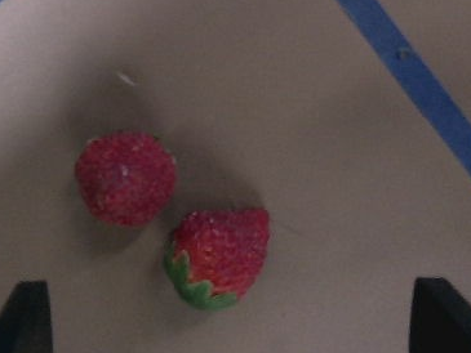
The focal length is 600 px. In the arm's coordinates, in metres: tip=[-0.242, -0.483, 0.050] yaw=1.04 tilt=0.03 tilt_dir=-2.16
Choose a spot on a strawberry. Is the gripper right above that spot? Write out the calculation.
Strawberry: pixel (216, 255)
Where the gripper would land: (227, 267)
Gap right in the picture ≈ -0.003 m
Gap up in the picture ≈ 0.004 m
Picture right, in the arm's axes = (cos(yaw), sin(yaw)) = (cos(1.04), sin(1.04)) = (0.506, 0.862)
Picture up, in the arm's axes = (-sin(yaw), cos(yaw)) = (-0.862, 0.506)
Move = gap right * picture right + gap up * picture up = -0.003 * (0.506, 0.862) + 0.004 * (-0.862, 0.506) = (-0.005, -0.001) m
New position = tip + move = (-0.242, -0.483) + (-0.005, -0.001) = (-0.247, -0.484) m
Distance to move = sqrt((-0.005)^2 + (-0.001)^2) = 0.005 m
Lined up (within 0.02 m)? 0.005 < 0.02, so yes
